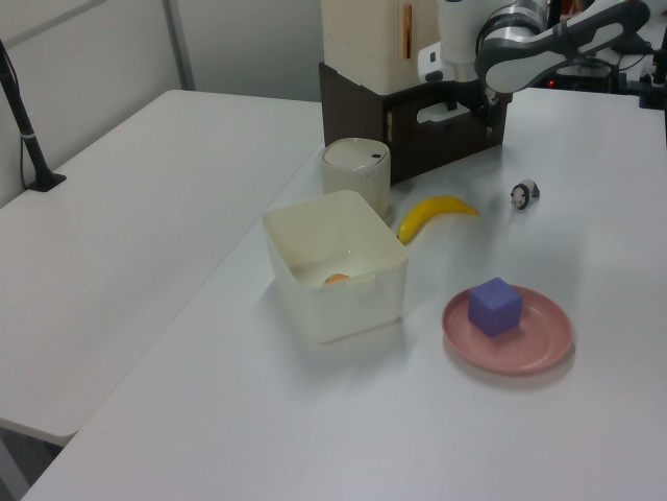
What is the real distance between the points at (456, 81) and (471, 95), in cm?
4.1
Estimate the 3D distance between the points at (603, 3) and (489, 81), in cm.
19.5
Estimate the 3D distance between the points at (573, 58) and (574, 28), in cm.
5.3
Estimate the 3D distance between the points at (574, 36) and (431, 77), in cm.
28.6
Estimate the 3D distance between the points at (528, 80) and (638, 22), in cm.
16.9
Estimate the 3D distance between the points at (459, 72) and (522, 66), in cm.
17.2
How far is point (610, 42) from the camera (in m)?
0.926
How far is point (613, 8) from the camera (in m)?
0.886
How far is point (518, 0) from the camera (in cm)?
101.0
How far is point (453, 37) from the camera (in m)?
1.059
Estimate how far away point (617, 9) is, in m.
0.883
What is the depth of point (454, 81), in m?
1.168
